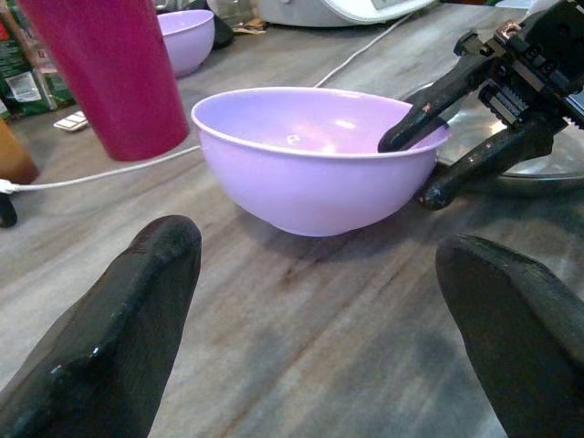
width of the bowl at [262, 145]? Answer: 120 millimeters
